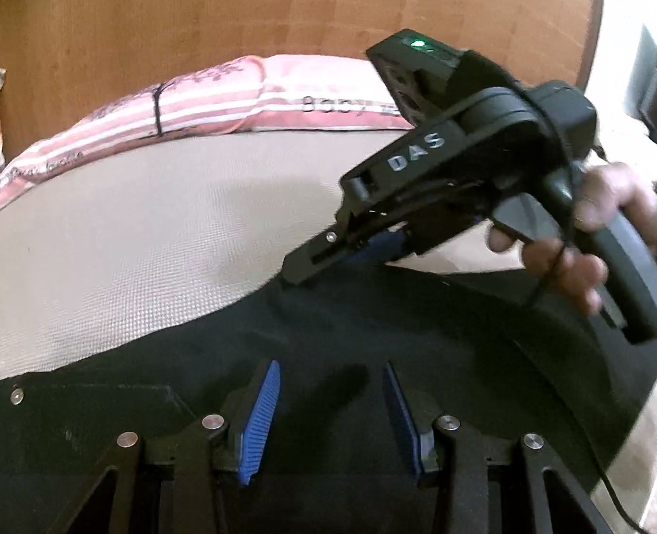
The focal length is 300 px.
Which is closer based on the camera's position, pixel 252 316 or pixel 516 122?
pixel 516 122

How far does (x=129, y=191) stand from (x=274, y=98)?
0.207 m

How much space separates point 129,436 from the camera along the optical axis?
0.060 metres

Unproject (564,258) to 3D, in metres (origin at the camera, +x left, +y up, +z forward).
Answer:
(-0.108, 0.006, 0.105)

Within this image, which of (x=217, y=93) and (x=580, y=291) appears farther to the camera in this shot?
(x=217, y=93)

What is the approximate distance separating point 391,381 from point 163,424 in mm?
100

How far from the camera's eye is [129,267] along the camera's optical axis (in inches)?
7.63

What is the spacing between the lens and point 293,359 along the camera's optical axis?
0.145 metres

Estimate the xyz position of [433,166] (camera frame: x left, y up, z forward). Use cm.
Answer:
(-3.5, 3.4, 9.3)

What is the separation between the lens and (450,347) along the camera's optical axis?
0.156 metres

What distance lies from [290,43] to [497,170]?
509mm

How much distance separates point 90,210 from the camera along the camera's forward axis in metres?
0.236

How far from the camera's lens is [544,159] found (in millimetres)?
90

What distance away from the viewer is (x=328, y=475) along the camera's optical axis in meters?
0.109

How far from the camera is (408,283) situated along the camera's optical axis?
18.8cm

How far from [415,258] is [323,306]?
0.101 metres

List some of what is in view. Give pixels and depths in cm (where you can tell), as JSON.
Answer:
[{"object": "beige textured bed cover", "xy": [146, 233], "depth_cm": 21.9}, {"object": "wooden headboard", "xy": [232, 12]}, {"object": "pink striped blanket", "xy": [213, 98], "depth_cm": 31.1}, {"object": "cable", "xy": [621, 512]}]

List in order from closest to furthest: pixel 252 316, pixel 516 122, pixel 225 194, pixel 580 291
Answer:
1. pixel 516 122
2. pixel 580 291
3. pixel 252 316
4. pixel 225 194
